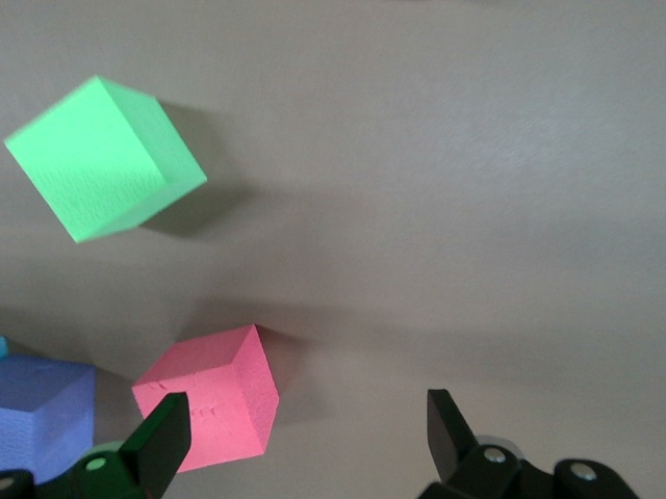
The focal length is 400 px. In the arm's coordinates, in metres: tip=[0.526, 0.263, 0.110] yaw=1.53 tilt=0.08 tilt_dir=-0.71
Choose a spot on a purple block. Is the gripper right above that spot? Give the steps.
Purple block: pixel (47, 395)
Going straight down, the gripper lands at: (326, 308)
Error right in the image ≈ -0.172 m
Error up in the image ≈ -0.043 m
Image right, in the arm's axes = (cos(yaw), sin(yaw)) = (cos(1.53), sin(1.53)) = (0.041, 0.999)
Image up, in the arm's axes = (-sin(yaw), cos(yaw)) = (-0.999, 0.041)
Move = error right · image right + error up · image up = -0.172 · (0.041, 0.999) + (-0.043) · (-0.999, 0.041) = (0.036, -0.174) m
New position = tip + move = (0.526, 0.263) + (0.036, -0.174) = (0.562, 0.089) m
Distance to move = √(0.036² + (-0.174)²) = 0.178 m
Lined up (within 0.02 m)? 0.178 ≥ 0.02, so no
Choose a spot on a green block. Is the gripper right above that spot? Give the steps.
Green block: pixel (105, 156)
Going straight down, the gripper lands at: (326, 308)
Error right in the image ≈ -0.105 m
Error up in the image ≈ 0.100 m
Image right, in the arm's axes = (cos(yaw), sin(yaw)) = (cos(1.53), sin(1.53)) = (0.041, 0.999)
Image up, in the arm's axes = (-sin(yaw), cos(yaw)) = (-0.999, 0.041)
Move = error right · image right + error up · image up = -0.105 · (0.041, 0.999) + 0.100 · (-0.999, 0.041) = (-0.104, -0.101) m
New position = tip + move = (0.526, 0.263) + (-0.104, -0.101) = (0.422, 0.162) m
Distance to move = √((-0.104)² + (-0.101)²) = 0.145 m
Lined up (within 0.02 m)? 0.145 ≥ 0.02, so no
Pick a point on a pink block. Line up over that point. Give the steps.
Pink block: pixel (221, 368)
Going straight down, the gripper lands at: (326, 308)
Error right in the image ≈ -0.055 m
Error up in the image ≈ -0.016 m
Image right, in the arm's axes = (cos(yaw), sin(yaw)) = (cos(1.53), sin(1.53)) = (0.041, 0.999)
Image up, in the arm's axes = (-sin(yaw), cos(yaw)) = (-0.999, 0.041)
Move = error right · image right + error up · image up = -0.055 · (0.041, 0.999) + (-0.016) · (-0.999, 0.041) = (0.014, -0.056) m
New position = tip + move = (0.526, 0.263) + (0.014, -0.056) = (0.540, 0.207) m
Distance to move = √(0.014² + (-0.056)²) = 0.058 m
Already lined up (within 0.02 m)? 0.058 ≥ 0.02, so no
